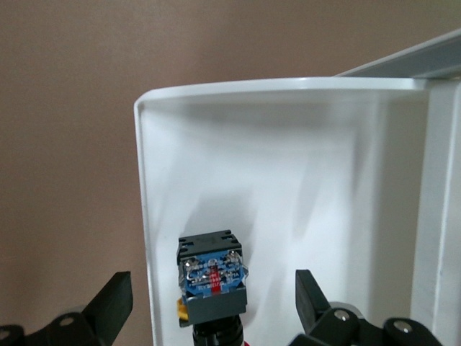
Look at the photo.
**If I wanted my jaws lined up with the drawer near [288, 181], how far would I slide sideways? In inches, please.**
1.8 inches to the right, more or less.

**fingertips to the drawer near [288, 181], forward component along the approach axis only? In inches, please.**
0.5 inches.

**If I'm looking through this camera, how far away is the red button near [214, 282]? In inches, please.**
About 5.5 inches from the camera.

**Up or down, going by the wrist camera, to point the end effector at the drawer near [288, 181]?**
Up, in the camera frame.

